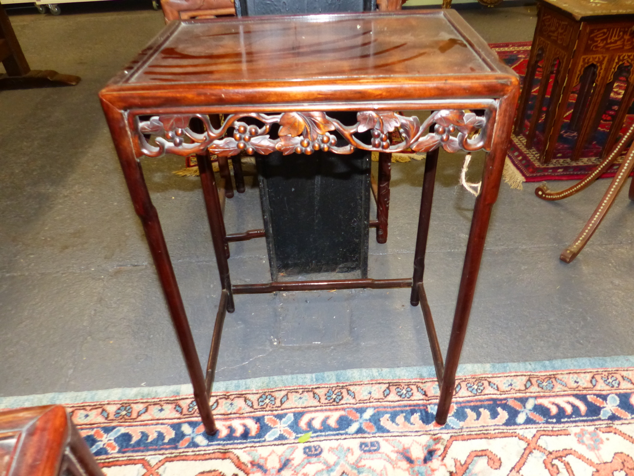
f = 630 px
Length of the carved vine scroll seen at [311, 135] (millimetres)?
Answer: 390mm
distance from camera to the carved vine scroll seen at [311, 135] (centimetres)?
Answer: 72.1cm
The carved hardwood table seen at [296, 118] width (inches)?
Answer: 19.4in
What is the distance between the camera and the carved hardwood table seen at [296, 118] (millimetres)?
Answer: 711mm
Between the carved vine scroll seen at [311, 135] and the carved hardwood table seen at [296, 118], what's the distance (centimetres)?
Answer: 2.6cm
